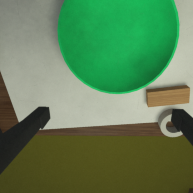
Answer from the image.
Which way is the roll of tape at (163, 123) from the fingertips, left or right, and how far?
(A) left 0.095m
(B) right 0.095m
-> B
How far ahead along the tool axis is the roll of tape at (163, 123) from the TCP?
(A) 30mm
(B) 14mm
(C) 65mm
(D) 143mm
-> D
